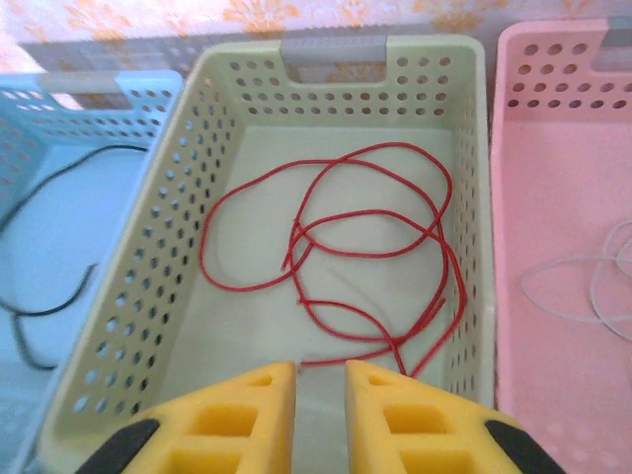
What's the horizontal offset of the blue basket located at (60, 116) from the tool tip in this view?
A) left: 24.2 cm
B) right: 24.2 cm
A
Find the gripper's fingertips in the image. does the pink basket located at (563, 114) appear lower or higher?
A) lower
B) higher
B
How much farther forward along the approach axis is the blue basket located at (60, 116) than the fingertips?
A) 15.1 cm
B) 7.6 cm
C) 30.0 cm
C
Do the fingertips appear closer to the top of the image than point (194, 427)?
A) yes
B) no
A
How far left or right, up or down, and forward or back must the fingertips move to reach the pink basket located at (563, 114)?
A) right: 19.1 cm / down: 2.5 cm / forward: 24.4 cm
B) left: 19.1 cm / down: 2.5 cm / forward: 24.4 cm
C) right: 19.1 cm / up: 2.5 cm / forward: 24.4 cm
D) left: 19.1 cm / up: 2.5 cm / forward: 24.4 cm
C
